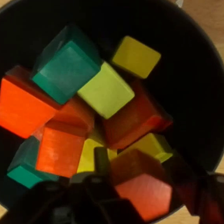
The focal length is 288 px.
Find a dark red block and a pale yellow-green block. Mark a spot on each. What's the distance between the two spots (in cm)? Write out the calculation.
Dark red block: at (133, 117), depth ~ 20.1 cm
Pale yellow-green block: at (107, 92), depth ~ 19.8 cm
Gap across the image ~ 2.5 cm
Depth gap = 20.1 - 19.8 = 0.3 cm
Straight-line distance = sqrt(gap across the image**2 + depth gap**2) = sqrt(2.5**2 + 0.3**2) = 2.5 cm
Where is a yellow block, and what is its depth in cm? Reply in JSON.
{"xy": [86, 155], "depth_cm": 20.8}
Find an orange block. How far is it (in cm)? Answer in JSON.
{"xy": [60, 155], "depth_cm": 19.2}
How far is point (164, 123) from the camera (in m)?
0.21
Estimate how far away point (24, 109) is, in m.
0.19
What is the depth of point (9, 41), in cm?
18.0
